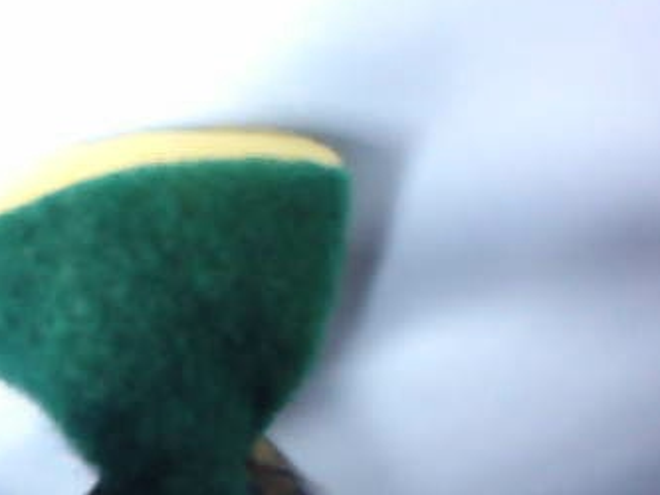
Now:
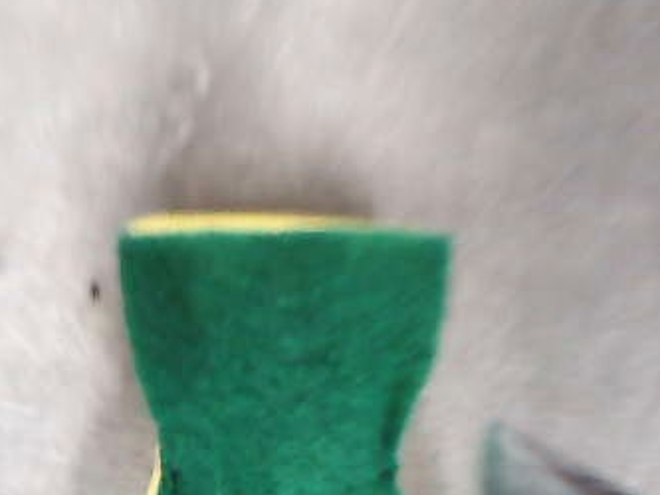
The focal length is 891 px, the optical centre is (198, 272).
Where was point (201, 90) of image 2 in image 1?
out of view
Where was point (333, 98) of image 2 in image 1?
out of view
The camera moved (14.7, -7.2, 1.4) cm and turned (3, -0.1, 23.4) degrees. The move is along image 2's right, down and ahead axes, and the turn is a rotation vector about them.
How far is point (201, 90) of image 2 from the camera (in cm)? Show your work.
Match in image 1: out of view, so can't triangulate
Estimated depth ≈ 20.8 cm
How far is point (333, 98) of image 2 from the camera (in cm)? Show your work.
Match in image 1: out of view, so can't triangulate
Estimated depth ≈ 20.8 cm
